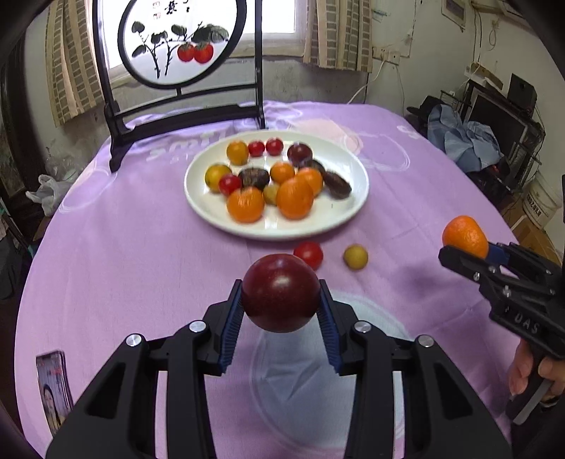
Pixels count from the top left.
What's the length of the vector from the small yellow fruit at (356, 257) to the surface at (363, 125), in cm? Approximately 39.9 cm.
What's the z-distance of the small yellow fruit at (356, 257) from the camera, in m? Maybe 0.212 m.
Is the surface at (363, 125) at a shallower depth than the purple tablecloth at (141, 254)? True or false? false
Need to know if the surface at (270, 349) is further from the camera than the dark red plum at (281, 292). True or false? true
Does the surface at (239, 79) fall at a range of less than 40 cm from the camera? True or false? false
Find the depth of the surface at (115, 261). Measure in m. The camera is 0.217 m from the surface at (115, 261).
